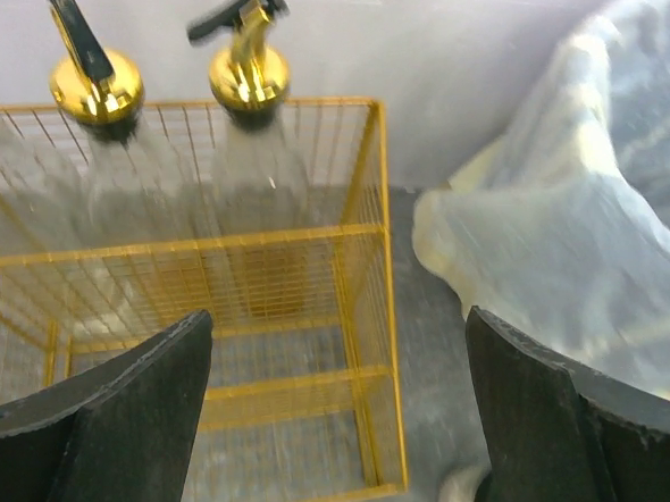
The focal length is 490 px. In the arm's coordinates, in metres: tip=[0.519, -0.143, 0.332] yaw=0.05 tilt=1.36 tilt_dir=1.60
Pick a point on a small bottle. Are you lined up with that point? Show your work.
Small bottle: at (259, 173)
Spot straight below the gripper: (297, 449)
Offset right in the image ≈ -0.035 m
Offset up in the image ≈ 0.105 m
Image right, in the arm's axes = (cos(yaw), sin(yaw)) = (cos(0.05), sin(0.05)) = (0.999, 0.050)
Image up, in the arm's axes = (-sin(yaw), cos(yaw)) = (-0.050, 0.999)
Move = offset right × image right + offset up × image up = -0.035 × (0.999, 0.050) + 0.105 × (-0.050, 0.999) = (-0.040, 0.103) m
Target = tip + move = (0.519, -0.143) + (-0.040, 0.103) = (0.479, -0.040) m
Distance to move = √((-0.040)² + 0.103²) = 0.110 m
Lined up (within 0.02 m)? 0.110 ≥ 0.02, so no
